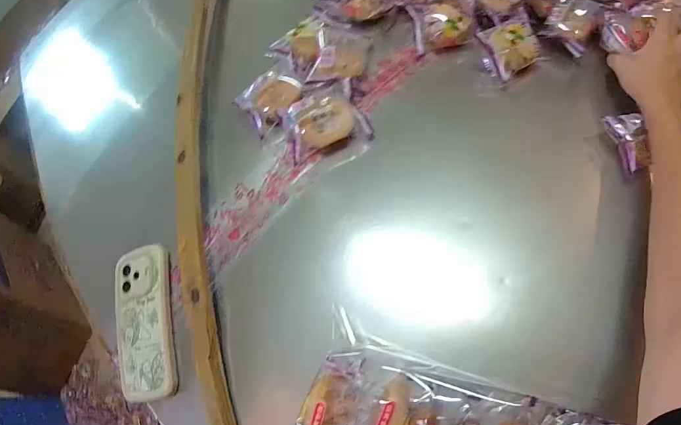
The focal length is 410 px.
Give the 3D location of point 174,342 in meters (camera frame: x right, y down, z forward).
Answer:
(-0.185, 0.129, 0.395)

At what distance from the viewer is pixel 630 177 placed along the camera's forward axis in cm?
33.7

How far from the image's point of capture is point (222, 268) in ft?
1.35

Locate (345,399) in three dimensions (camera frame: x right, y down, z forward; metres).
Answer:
(-0.001, 0.138, 0.280)

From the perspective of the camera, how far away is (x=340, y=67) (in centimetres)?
45.1

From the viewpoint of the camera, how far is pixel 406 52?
47.9cm

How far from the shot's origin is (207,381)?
344mm

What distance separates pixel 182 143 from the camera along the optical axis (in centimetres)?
44.9

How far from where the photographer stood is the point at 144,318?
400 mm

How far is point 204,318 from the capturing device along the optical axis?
0.37 meters

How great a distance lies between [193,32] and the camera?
1.713 feet
